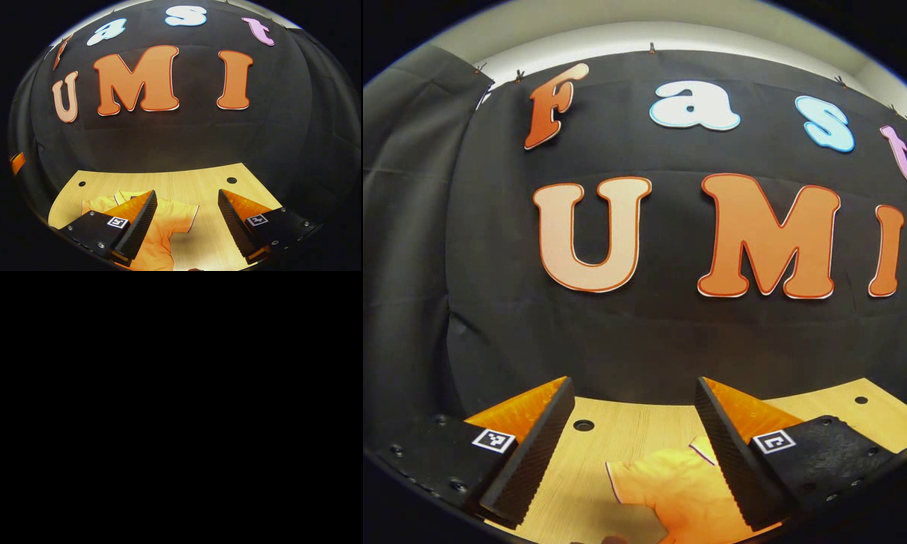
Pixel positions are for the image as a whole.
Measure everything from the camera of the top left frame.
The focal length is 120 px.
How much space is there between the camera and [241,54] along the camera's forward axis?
344 millimetres

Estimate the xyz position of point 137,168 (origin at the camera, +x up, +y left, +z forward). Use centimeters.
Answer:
(-20.3, 23.8, 60.9)

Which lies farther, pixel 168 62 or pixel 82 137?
pixel 82 137

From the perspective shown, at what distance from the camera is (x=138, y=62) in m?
0.36

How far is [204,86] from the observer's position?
42.2 cm

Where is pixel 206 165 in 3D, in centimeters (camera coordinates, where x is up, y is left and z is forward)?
(-17.6, -13.4, 61.7)

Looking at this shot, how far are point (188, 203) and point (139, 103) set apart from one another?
49.1cm

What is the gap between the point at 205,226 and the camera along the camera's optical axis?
292 mm

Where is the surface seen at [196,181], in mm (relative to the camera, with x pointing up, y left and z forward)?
(-257, -76, 556)

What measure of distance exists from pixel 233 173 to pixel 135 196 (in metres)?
0.52

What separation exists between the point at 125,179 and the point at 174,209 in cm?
34.1

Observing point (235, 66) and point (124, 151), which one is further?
point (124, 151)

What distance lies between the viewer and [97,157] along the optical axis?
0.56 m

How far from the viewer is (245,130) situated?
523 millimetres

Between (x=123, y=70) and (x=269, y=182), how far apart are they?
95.5cm

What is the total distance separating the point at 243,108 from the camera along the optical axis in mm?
467

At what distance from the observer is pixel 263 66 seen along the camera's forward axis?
0.36m

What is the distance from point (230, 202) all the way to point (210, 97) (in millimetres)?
430

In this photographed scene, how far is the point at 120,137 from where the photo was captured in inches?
20.27

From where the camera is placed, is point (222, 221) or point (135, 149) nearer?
point (222, 221)

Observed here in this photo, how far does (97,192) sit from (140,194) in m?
0.24
